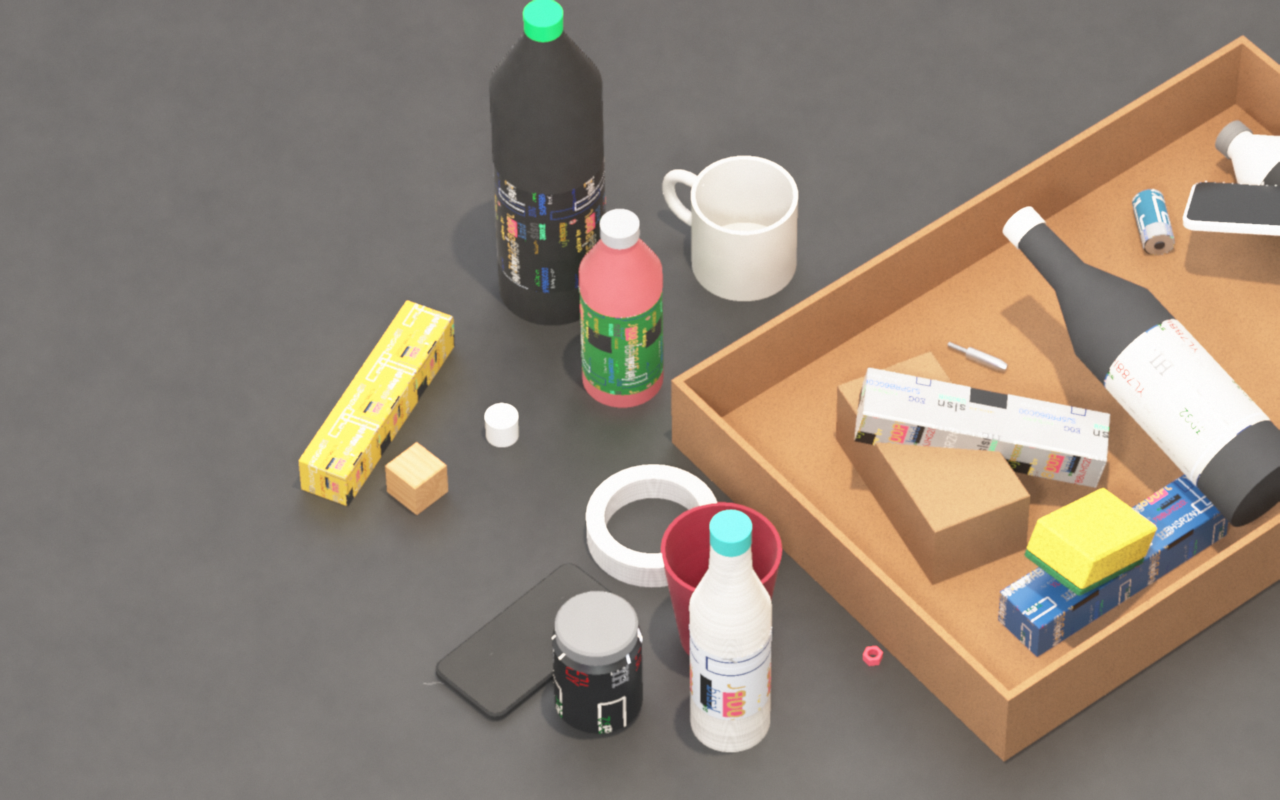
### How much distance separates the camera from the jar seen at (597, 662)? Give it in m. Leave out the unit.
3.8

### How far away does the phone seen at (514, 647) sit from the point where this was shot? Give it in m. Leave out the unit.
3.9

### From where this photo was taken, how far away is the plug seen at (981, 357)? Give it in m. Leave out the unit.
4.1

